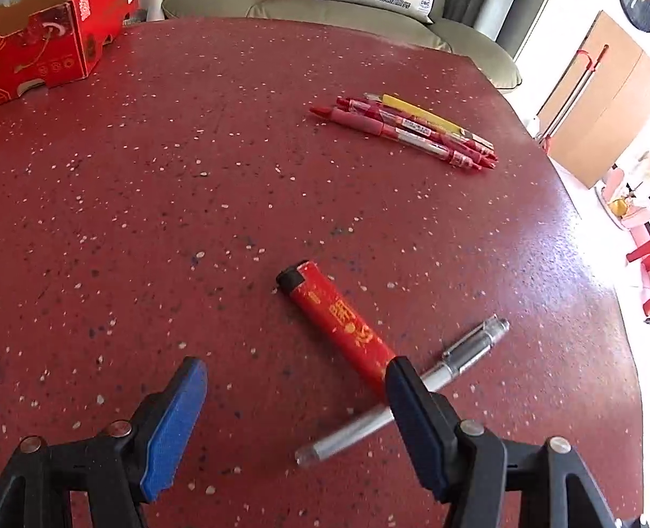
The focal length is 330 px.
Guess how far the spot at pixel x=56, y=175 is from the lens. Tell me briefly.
The spot at pixel x=56, y=175 sits 15.7 cm from the camera.
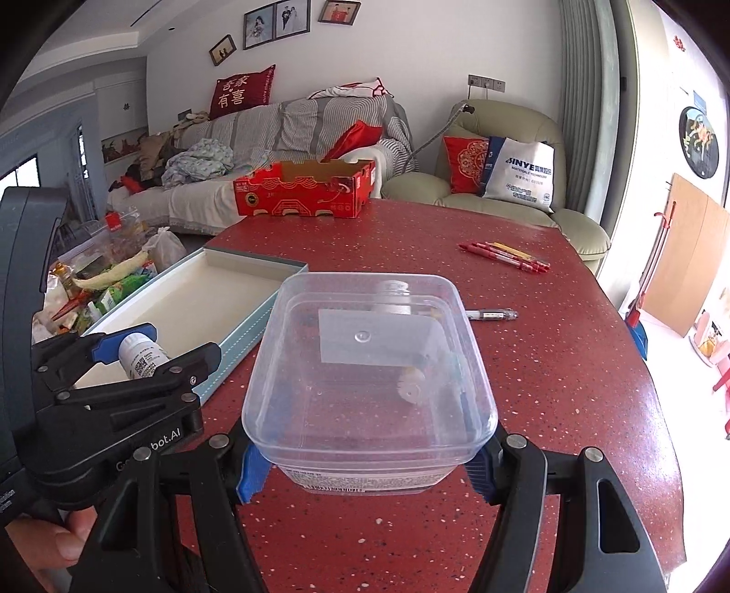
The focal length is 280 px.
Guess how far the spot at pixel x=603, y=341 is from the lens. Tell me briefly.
The spot at pixel x=603, y=341 sits 27.0 cm from the camera.
